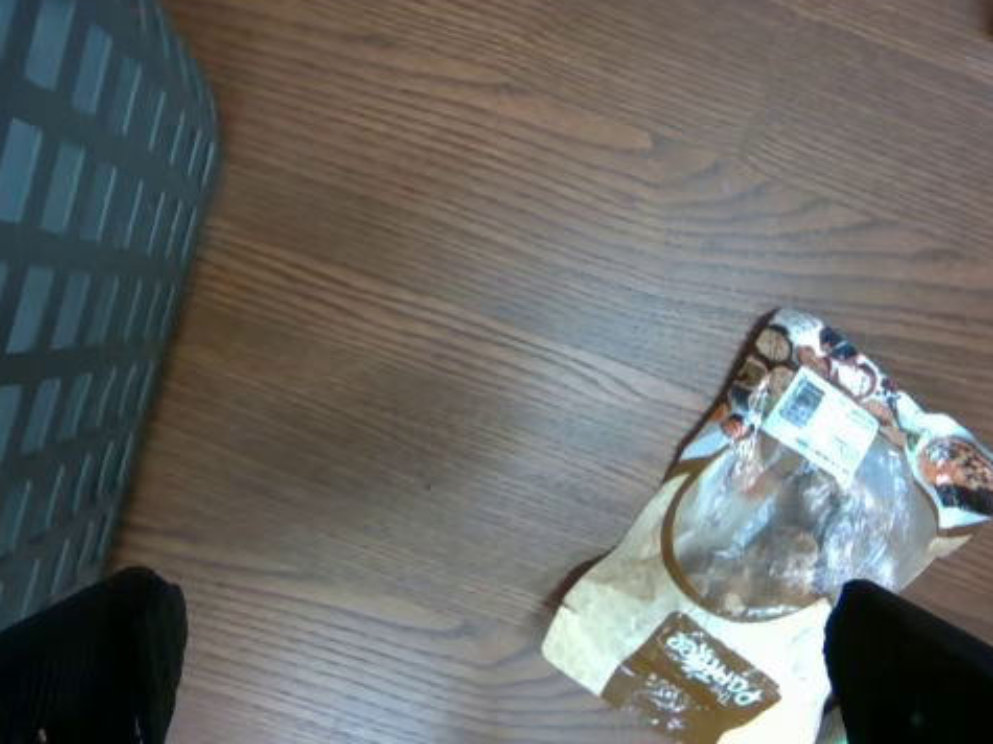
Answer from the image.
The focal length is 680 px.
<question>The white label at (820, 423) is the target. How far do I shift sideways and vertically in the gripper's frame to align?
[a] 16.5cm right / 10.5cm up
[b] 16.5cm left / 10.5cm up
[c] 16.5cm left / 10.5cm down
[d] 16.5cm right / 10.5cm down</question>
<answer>[d] 16.5cm right / 10.5cm down</answer>
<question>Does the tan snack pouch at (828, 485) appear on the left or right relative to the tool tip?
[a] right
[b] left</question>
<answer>[a] right</answer>
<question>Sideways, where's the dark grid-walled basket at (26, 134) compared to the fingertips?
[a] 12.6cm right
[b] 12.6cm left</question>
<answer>[b] 12.6cm left</answer>
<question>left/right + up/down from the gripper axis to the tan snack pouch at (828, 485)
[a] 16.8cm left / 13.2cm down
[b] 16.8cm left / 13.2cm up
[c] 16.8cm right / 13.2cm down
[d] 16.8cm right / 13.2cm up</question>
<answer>[c] 16.8cm right / 13.2cm down</answer>
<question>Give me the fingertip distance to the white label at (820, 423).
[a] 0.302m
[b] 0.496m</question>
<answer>[a] 0.302m</answer>
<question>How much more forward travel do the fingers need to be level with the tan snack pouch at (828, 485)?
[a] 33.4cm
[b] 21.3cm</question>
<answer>[b] 21.3cm</answer>
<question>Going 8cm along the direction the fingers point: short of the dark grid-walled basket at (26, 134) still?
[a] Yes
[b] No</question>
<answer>[a] Yes</answer>
